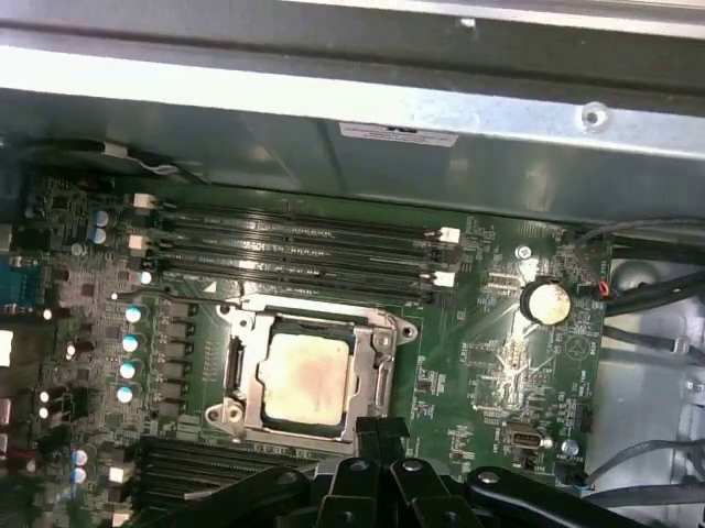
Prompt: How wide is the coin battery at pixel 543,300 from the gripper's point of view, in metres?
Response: I'd estimate 0.024 m.

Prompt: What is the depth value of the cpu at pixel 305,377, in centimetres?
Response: It's 21.8 cm away.

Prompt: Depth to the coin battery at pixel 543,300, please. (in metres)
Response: 0.214 m from the camera.

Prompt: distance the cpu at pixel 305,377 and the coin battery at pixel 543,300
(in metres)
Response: Approximately 0.124 m.

